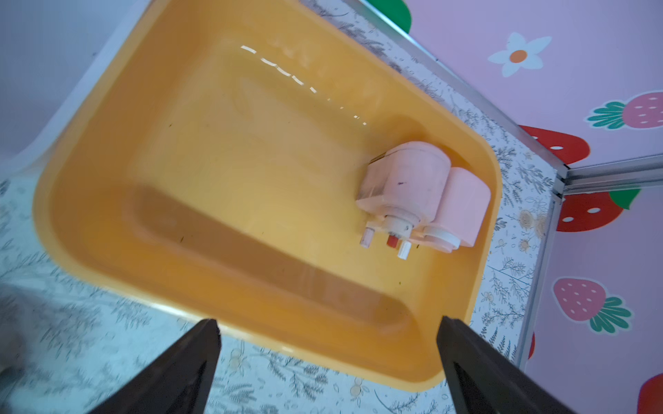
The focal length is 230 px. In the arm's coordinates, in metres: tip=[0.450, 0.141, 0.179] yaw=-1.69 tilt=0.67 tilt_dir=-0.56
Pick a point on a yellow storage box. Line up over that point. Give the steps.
Yellow storage box: at (90, 200)
Spot straight below the gripper: (279, 273)
Gap right in the image ≈ -0.146 m
Gap up in the image ≈ 0.061 m
Image right, in the arm's axes = (cos(yaw), sin(yaw)) = (cos(-1.69), sin(-1.69)) = (-0.119, -0.993)
Image up, in the arm's axes = (-sin(yaw), cos(yaw)) = (0.993, -0.119)
Move = gap right * image right + gap up * image up = -0.146 * (-0.119, -0.993) + 0.061 * (0.993, -0.119) = (0.078, 0.138) m
Goal = tip + move = (0.450, 0.141) + (0.078, 0.138) = (0.528, 0.279) m
Distance to move = sqrt(0.078^2 + 0.138^2) = 0.159 m
Lined up before the move (within 0.02 m)? 0.159 >= 0.02, so no
